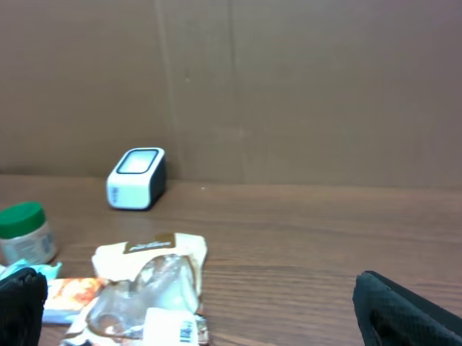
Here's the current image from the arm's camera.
Euclidean distance to the jar from fingertips ... 419 millimetres.
